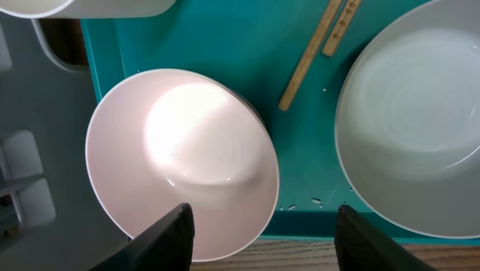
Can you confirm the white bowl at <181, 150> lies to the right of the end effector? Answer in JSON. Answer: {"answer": false}
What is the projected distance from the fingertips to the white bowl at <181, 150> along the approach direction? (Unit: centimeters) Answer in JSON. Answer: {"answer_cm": 10.2}
